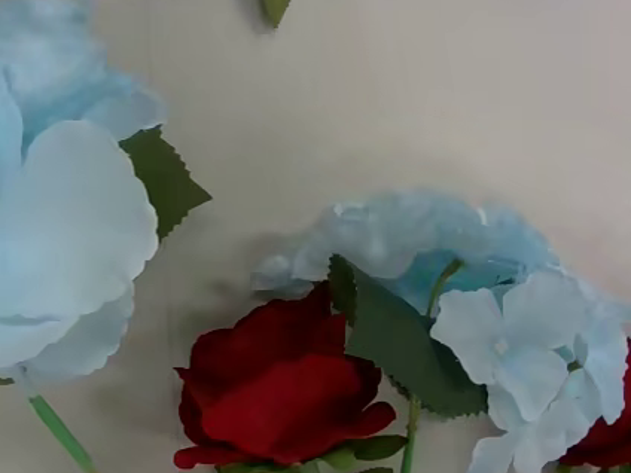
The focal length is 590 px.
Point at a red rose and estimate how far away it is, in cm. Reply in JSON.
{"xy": [280, 380], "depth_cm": 20.8}
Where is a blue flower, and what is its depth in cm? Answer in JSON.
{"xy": [408, 241], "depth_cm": 24.0}
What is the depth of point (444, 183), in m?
0.344
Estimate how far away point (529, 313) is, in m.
0.220
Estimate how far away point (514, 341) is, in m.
0.226
